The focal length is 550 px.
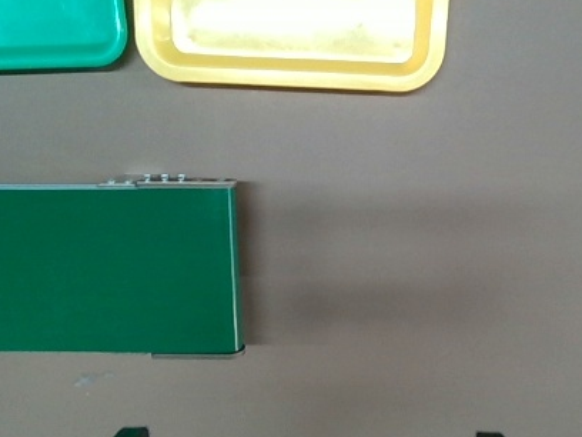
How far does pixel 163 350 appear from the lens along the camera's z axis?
0.509m

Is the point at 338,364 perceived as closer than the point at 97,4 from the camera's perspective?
No

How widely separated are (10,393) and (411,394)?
0.428 metres

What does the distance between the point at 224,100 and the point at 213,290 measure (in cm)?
17.5

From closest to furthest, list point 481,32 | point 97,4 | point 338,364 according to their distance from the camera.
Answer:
point 481,32 < point 97,4 < point 338,364

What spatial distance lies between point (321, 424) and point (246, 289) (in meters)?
0.171

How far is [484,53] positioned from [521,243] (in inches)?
7.23

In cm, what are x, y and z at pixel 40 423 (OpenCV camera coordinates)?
(-27.0, 22.3, 62.0)

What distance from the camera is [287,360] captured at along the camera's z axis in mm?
573

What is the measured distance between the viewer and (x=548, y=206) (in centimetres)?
51.0

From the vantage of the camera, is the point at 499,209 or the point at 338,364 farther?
the point at 338,364

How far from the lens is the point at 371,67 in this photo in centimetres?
49.6

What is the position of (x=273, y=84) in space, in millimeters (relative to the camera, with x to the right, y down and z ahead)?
(-15, -122, 517)

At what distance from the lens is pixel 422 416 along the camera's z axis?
570mm

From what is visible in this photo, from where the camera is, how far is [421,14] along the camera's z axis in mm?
484

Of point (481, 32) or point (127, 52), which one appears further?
point (127, 52)

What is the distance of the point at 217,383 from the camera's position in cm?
58.7

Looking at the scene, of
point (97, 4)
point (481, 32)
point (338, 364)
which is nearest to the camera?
point (481, 32)

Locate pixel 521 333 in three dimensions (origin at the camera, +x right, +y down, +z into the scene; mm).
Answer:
(236, 118, 539)

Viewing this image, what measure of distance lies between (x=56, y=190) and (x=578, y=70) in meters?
0.472

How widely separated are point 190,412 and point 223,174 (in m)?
0.259

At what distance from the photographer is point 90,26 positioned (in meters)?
0.523

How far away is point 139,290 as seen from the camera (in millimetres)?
501
